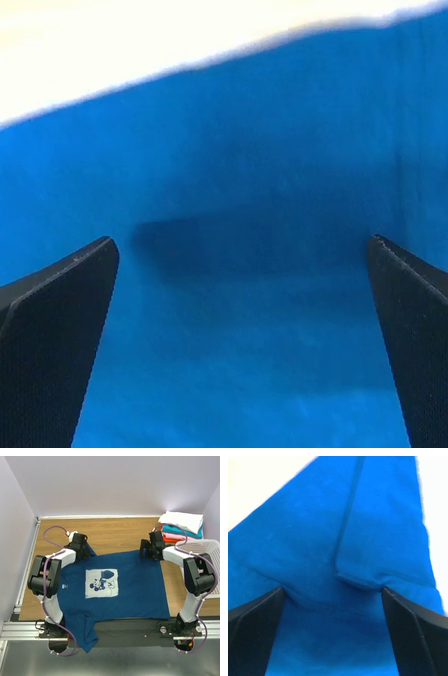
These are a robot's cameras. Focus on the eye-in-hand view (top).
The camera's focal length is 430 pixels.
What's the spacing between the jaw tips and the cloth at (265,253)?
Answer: 1.8 cm
